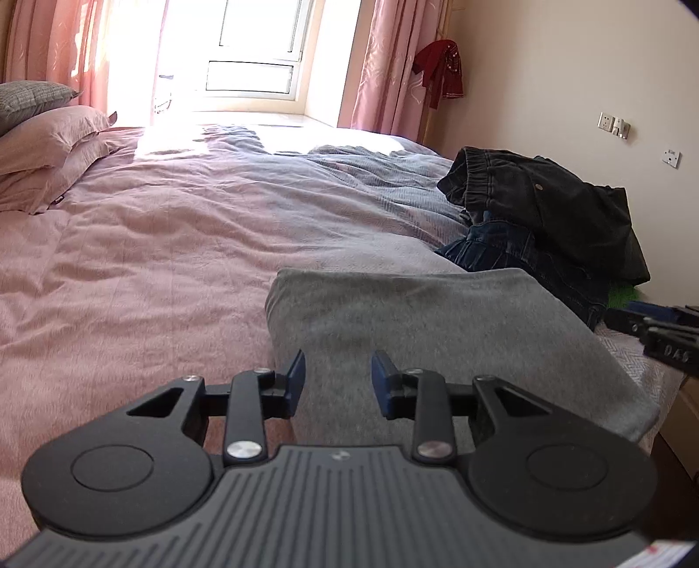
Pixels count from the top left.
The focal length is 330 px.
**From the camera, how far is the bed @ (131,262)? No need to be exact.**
The depth of the bed @ (131,262) is 37 cm.

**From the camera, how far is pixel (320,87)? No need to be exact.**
The depth of pixel (320,87) is 211 cm.

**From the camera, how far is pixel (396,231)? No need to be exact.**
The depth of pixel (396,231) is 55 cm.

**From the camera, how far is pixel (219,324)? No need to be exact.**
The depth of pixel (219,324) is 28 cm.

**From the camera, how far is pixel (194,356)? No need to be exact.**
The depth of pixel (194,356) is 24 cm.

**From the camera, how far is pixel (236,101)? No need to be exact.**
The depth of pixel (236,101) is 223 cm.

